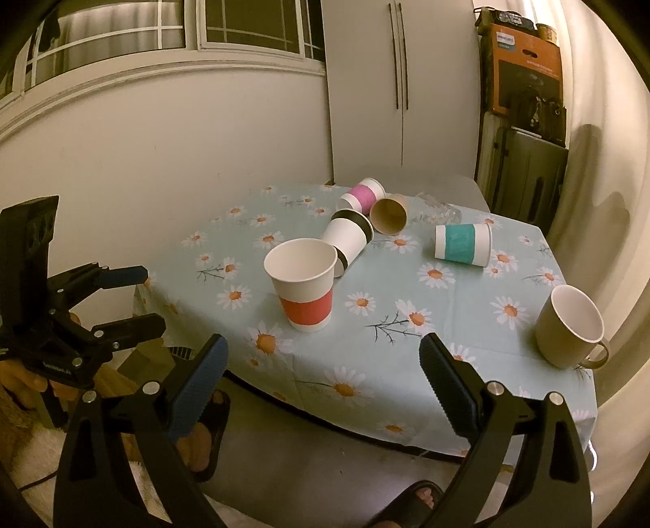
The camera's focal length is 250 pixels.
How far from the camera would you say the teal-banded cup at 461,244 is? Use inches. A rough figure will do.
13 in
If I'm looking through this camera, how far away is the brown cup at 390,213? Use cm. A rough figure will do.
44 cm
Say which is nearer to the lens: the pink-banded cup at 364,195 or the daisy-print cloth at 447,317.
The daisy-print cloth
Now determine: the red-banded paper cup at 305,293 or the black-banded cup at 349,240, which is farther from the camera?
The black-banded cup
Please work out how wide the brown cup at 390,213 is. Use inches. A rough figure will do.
3 in
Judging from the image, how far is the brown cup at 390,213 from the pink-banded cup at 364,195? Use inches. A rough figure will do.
3 in
